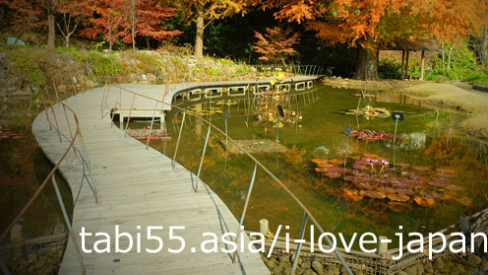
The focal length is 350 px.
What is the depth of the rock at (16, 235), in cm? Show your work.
Edge pixels: (16, 223), (17, 244)
True span ≈ 20.0 cm
Span in pixels = √((17 - 16)² + (244 - 223)²) = 21 px
Distance = focal length · true span / span in pixels = 350 · 20.0 / 21 = 333.3 cm
